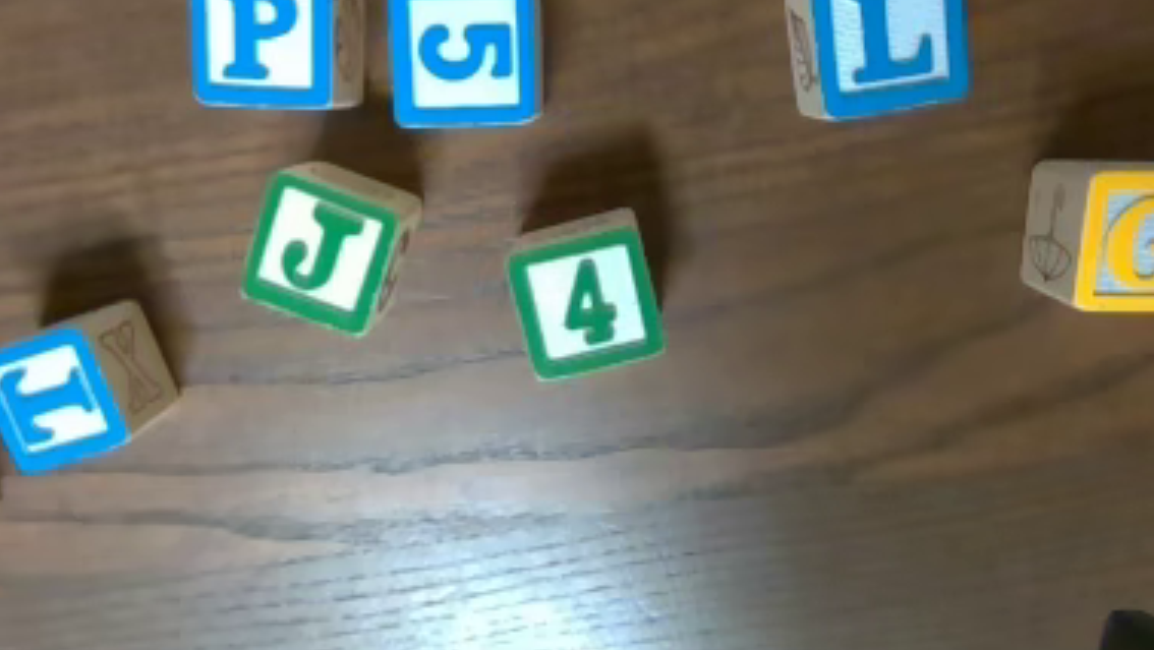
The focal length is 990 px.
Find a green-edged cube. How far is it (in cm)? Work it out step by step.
Location: (337, 218)
Endpoints: (303, 319), (353, 175)
Apparent size = √((353 − 303)² + (319 − 175)²) = 152 px
Physical size ≈ 3.4 cm
Distance from the camera = focal length × physical size / apparent size = 990 × 3.4 / 152 = 22.1 cm
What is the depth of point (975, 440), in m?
0.26
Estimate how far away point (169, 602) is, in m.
0.28
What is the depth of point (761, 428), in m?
0.26
